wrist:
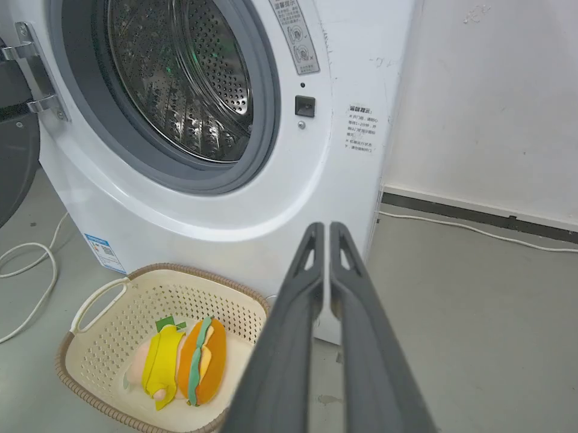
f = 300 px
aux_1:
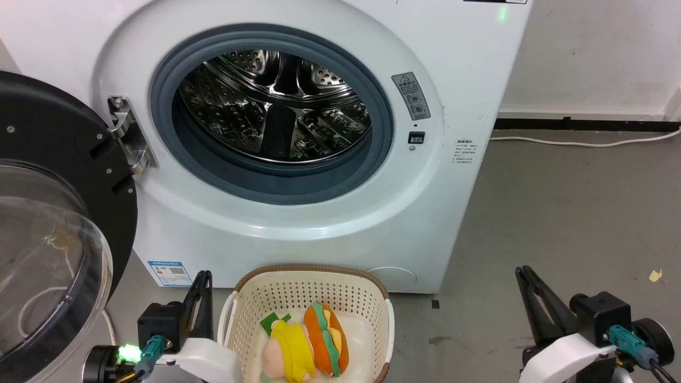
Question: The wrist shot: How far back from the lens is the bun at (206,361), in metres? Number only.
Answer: 0.502

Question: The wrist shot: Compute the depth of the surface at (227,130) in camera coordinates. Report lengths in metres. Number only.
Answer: 0.496

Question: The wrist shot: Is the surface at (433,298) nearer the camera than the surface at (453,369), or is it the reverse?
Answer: surface at (453,369)

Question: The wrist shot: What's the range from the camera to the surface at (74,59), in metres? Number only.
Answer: 0.431

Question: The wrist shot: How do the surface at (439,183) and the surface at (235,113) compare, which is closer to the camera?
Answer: surface at (235,113)

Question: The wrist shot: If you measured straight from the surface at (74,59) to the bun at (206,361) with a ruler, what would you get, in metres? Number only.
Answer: 0.498

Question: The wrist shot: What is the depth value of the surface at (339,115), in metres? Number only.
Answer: 0.297

